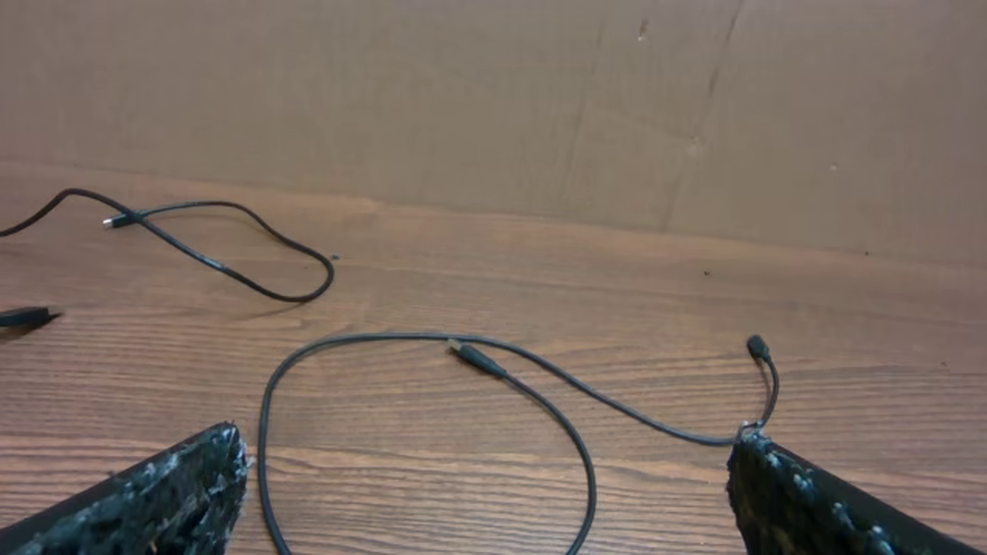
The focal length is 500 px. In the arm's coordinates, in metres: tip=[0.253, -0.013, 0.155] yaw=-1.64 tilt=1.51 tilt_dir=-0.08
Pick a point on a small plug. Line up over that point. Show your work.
Small plug: at (471, 355)
Spot straight below the gripper: below the image
Error right in the image: about 0.007 m
Error up in the image: about 0.229 m
Image right, in the arm's axes = (cos(yaw), sin(yaw)) = (cos(-1.64), sin(-1.64)) = (-0.069, -0.998)
Image up, in the arm's axes = (-sin(yaw), cos(yaw)) = (0.998, -0.069)
Move = error right * image right + error up * image up = 0.007 * (-0.069, -0.998) + 0.229 * (0.998, -0.069) = (0.228, -0.023) m
New position = tip + move = (0.253, -0.013) + (0.228, -0.023) = (0.481, -0.036) m
Length of the move = sqrt(0.228^2 + (-0.023)^2) = 0.229 m
Already lined up (within 0.02 m)? 0.229 >= 0.02, so no
